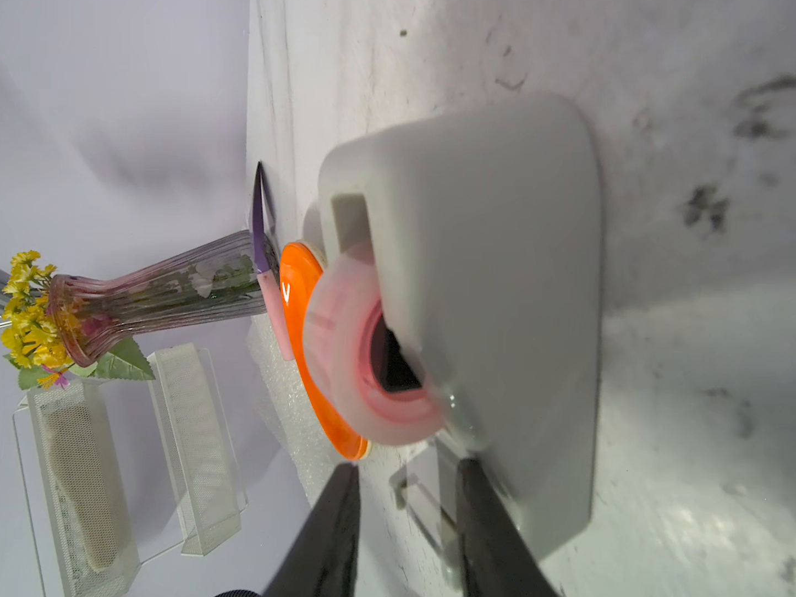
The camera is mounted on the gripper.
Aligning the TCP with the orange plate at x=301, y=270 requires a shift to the left.
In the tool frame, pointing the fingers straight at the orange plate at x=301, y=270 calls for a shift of 0.077 meters left and 0.033 meters down.
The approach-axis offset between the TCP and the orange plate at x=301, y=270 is 0.185 meters.
